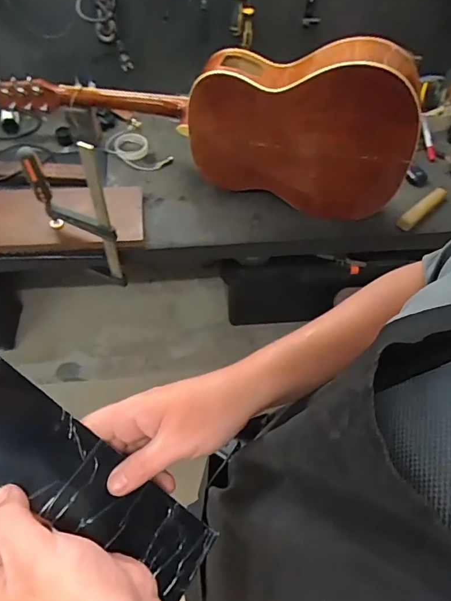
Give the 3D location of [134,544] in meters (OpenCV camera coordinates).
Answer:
(-0.075, 0.202, 0.357)

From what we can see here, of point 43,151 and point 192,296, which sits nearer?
point 43,151

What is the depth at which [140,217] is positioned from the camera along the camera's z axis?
3.333 feet

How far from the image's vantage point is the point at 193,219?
1049 millimetres

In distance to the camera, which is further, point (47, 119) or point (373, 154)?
point (47, 119)

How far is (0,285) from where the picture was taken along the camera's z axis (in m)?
1.755

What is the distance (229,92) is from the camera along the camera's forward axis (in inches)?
35.78

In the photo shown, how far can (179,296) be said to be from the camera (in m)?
1.792

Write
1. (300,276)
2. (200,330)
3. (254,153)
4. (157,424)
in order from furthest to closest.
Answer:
1. (200,330)
2. (300,276)
3. (254,153)
4. (157,424)

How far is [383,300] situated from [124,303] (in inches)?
57.01

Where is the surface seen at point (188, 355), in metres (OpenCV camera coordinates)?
(-0.145, 0.219, 1.727)

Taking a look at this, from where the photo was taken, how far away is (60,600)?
0.842ft

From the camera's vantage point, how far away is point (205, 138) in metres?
1.002

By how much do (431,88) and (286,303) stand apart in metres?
0.800

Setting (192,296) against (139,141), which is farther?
(192,296)

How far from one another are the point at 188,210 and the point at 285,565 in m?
0.910

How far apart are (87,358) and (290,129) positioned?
1142mm

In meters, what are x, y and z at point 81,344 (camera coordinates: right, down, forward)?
(-0.551, 0.169, 1.677)

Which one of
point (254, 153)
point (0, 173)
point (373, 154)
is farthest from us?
point (0, 173)

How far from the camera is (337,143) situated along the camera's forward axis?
893mm

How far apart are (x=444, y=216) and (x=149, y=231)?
73.4 cm

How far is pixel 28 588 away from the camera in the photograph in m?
0.257

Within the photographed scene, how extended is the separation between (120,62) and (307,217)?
2.275 ft
